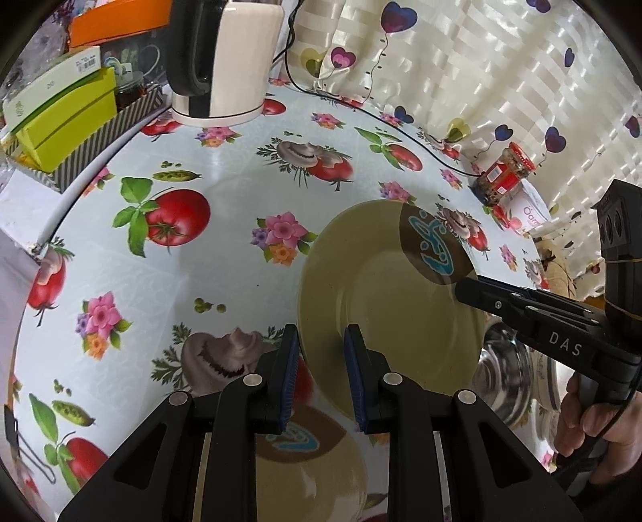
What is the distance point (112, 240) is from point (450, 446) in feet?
0.887

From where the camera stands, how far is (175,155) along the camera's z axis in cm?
22.9

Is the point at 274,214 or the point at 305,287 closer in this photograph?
the point at 305,287

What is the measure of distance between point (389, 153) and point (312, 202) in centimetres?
19.3

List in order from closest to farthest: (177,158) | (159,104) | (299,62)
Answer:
1. (177,158)
2. (159,104)
3. (299,62)

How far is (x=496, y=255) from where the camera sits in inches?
12.72

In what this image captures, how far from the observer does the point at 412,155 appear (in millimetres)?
376

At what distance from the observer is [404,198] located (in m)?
0.301

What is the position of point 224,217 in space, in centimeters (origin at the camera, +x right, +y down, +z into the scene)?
(-8.7, -4.8, 21.2)

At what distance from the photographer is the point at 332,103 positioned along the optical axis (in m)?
0.390

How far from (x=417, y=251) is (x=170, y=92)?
44.9 centimetres

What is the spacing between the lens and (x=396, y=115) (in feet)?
1.398

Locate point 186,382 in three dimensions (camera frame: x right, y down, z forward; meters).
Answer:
(-0.094, 0.080, 0.144)

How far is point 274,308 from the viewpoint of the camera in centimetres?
18.9

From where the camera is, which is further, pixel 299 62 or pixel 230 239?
pixel 299 62

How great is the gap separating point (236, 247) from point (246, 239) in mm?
12

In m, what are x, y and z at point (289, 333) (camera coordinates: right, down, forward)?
(-0.014, 0.029, 0.111)

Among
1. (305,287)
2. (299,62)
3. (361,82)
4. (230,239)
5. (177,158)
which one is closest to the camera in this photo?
(305,287)

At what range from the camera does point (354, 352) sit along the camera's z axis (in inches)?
3.79

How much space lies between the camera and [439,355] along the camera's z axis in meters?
0.148

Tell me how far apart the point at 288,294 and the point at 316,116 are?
309 mm

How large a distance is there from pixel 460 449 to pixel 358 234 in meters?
0.126

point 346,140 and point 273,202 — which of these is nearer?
point 273,202
